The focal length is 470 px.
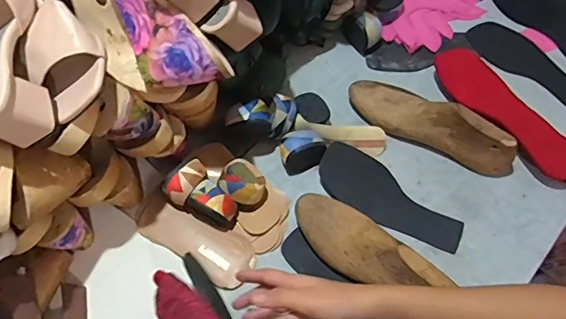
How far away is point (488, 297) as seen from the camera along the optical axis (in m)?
0.42

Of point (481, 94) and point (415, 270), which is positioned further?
point (481, 94)

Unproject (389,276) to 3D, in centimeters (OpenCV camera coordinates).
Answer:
(12.4, 13.7, 54.8)

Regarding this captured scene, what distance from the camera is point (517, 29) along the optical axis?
2.565 feet

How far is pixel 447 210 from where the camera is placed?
63.7 centimetres

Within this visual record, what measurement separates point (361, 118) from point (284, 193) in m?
0.17

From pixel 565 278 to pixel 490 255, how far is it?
2.877ft

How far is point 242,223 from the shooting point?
0.63 metres

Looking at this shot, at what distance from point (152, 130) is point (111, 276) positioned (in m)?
0.20

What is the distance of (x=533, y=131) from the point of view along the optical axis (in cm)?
65.2

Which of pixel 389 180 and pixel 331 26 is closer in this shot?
pixel 389 180

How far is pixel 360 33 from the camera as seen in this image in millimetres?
749

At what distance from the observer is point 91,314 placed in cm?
57.9

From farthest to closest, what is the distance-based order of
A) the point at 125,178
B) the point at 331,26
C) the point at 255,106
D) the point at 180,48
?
the point at 331,26 → the point at 255,106 → the point at 125,178 → the point at 180,48

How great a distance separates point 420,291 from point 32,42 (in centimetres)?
44.3

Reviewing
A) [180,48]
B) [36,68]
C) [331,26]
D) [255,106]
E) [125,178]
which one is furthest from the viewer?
[331,26]

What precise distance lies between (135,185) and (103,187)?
5.1cm

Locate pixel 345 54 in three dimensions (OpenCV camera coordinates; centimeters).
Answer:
(10.2, -17.3, 77.1)

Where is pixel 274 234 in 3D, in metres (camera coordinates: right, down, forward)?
(-0.011, 0.099, 0.624)

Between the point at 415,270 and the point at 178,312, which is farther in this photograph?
the point at 415,270

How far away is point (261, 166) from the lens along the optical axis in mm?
679

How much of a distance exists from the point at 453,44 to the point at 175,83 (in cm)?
47.7

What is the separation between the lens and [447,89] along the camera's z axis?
2.308ft
